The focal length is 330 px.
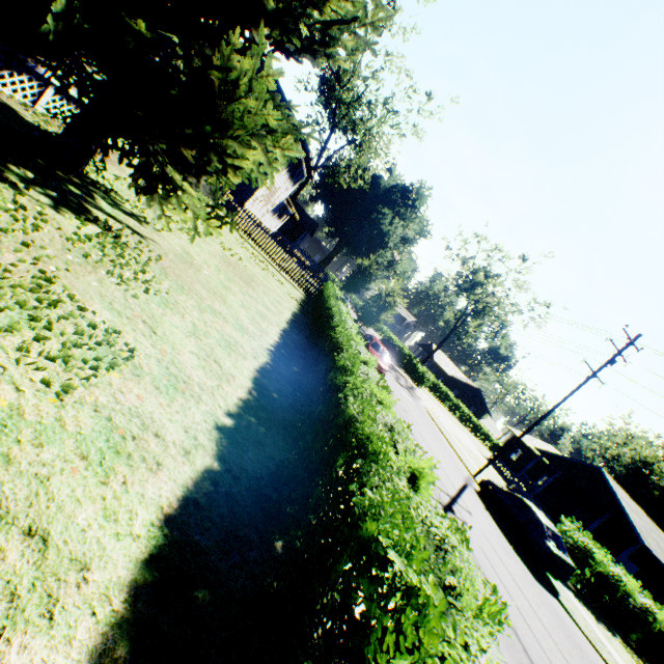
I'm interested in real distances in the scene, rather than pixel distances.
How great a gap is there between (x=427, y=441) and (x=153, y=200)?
1577 cm

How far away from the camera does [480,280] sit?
47.8 metres

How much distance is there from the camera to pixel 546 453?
31062 millimetres

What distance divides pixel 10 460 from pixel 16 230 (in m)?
3.66

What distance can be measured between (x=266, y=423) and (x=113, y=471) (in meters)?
2.94

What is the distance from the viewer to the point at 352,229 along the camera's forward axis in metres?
61.9

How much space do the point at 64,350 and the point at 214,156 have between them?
5521 mm

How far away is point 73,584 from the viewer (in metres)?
2.24

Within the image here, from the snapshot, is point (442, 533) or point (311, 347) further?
point (311, 347)

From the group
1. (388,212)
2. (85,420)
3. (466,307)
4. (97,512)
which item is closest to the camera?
(97,512)

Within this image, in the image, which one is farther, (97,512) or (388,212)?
(388,212)

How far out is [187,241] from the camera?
1112cm

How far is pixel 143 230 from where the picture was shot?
8633mm

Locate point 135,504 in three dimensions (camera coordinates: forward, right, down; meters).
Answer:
(2.98, -1.76, 1.55)

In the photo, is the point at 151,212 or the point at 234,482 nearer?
the point at 234,482

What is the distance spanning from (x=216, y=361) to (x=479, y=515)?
12.7 metres

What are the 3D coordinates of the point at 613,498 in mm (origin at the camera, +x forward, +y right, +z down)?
(24438, 20734, 12257)

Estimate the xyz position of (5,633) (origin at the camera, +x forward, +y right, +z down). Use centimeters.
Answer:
(186, -183, 169)

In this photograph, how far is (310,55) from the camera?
27.7ft

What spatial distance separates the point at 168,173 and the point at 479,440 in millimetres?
64183

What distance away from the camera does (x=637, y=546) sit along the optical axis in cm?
2159

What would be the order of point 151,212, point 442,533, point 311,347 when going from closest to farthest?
point 442,533 < point 151,212 < point 311,347

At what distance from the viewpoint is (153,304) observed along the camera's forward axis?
602 cm
